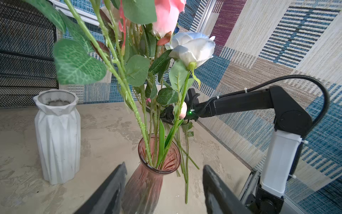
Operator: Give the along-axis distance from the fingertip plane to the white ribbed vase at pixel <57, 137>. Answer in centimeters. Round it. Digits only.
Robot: 14
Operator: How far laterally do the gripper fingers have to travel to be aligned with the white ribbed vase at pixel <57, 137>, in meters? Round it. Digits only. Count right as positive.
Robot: -0.23
